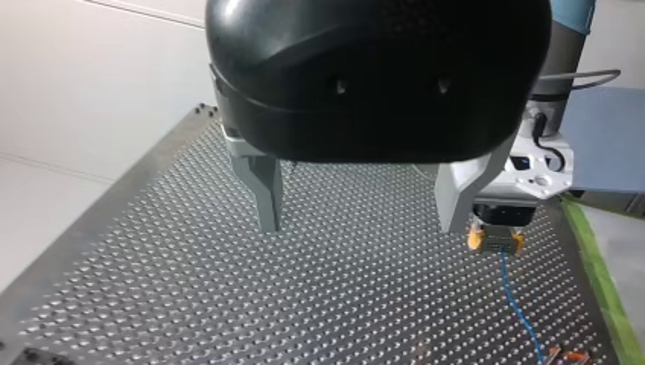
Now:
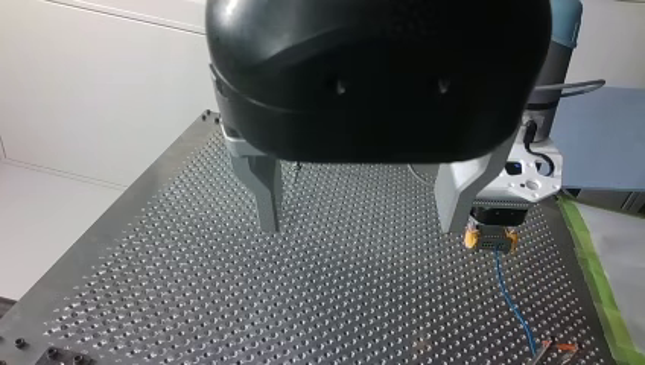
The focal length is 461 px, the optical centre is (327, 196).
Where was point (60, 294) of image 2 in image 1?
[39, 291]
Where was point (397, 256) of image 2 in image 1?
[396, 256]
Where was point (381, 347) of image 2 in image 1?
[377, 352]
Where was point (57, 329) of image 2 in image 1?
[34, 328]
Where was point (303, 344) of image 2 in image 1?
[295, 348]
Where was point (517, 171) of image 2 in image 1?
[525, 166]
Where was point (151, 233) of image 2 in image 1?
[138, 229]
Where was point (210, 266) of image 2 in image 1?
[200, 265]
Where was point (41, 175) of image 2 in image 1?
[34, 170]
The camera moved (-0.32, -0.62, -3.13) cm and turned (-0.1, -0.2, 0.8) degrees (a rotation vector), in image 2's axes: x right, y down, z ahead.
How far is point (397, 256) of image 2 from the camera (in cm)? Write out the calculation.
Same point in image 1: (396, 256)
Lens distortion: small
With the camera's turn undone = (396, 256) rotated by (0.1, 0.2, -0.8) degrees = (398, 254)
Parallax in y = 254 - 256 = -2 px, too small to triangulate
Estimated depth: about 76.4 cm
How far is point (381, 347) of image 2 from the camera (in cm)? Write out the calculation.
Same point in image 1: (377, 352)
Lens distortion: small
With the camera's turn undone = (377, 352) rotated by (0.1, 0.2, -0.8) degrees = (381, 350)
Parallax in y = 350 - 347 = 3 px, too small to triangulate
Estimated depth: about 60.4 cm
